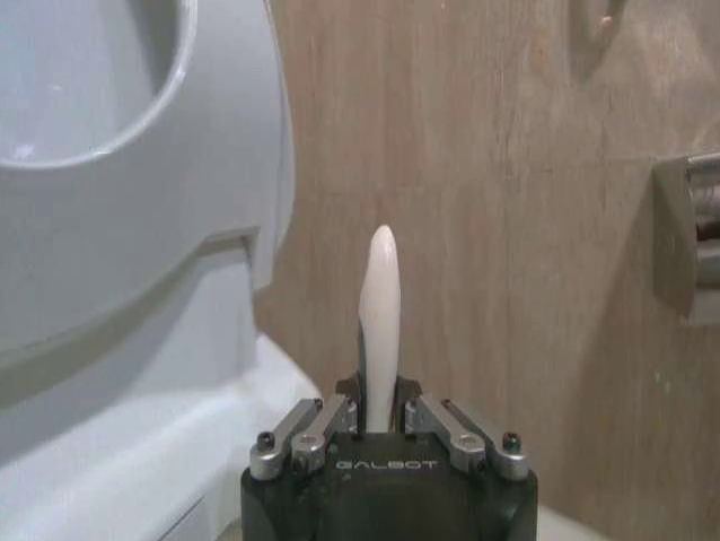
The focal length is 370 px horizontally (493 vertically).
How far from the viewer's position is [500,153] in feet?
1.644

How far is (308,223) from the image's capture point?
61.8cm

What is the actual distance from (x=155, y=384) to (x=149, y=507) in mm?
59

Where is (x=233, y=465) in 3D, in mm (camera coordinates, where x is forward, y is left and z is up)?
(232, 82, -94)

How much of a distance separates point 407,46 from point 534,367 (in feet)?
1.280

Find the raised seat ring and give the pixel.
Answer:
(133, 171)

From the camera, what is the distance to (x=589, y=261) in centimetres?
47.2

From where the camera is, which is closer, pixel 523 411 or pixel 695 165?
pixel 695 165

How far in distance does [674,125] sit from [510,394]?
1.051 ft

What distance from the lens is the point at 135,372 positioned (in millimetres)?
220

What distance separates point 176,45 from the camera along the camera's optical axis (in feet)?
0.709

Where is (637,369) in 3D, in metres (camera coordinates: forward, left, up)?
(0.462, -0.356, -0.096)

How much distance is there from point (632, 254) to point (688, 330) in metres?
0.093

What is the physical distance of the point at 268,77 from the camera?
0.278 meters

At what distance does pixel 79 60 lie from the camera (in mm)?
221

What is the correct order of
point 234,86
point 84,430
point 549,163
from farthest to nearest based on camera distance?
point 549,163
point 234,86
point 84,430

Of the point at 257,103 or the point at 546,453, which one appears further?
the point at 546,453

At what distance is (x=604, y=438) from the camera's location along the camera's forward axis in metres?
0.482
